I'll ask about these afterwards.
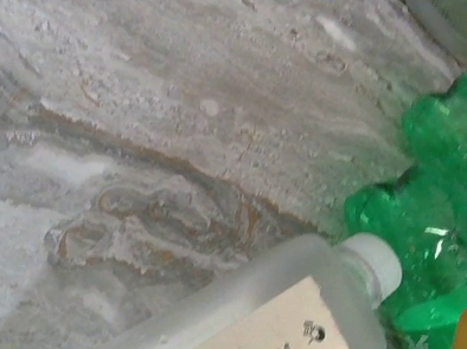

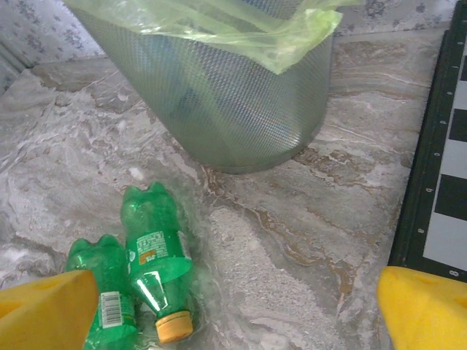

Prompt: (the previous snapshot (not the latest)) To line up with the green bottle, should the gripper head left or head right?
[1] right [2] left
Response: [1]

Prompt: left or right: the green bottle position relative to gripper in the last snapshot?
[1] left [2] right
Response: [1]

